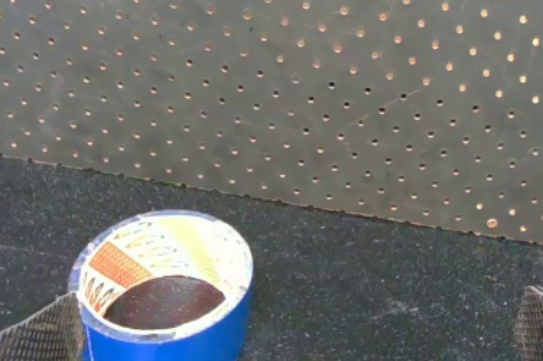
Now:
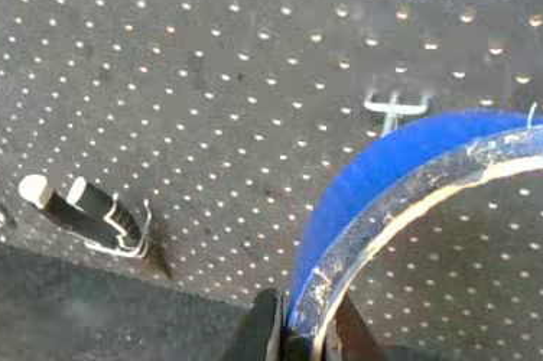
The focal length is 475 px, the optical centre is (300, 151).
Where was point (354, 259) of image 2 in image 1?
moved
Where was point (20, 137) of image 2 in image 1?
out of view
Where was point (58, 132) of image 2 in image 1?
out of view
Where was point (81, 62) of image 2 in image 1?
out of view
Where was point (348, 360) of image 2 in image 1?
on the gripper
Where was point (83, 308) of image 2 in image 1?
out of view
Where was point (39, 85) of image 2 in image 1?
out of view
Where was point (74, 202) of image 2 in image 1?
out of view
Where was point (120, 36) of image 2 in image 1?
out of view
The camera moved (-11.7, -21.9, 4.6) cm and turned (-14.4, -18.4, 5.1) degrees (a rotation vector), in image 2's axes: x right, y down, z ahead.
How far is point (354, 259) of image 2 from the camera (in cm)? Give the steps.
Match in image 1: it moved, so can't triangulate
Depth ≈ 7.7 cm
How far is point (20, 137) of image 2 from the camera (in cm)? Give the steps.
Match in image 1: out of view, so can't triangulate
Depth ≈ 35.4 cm
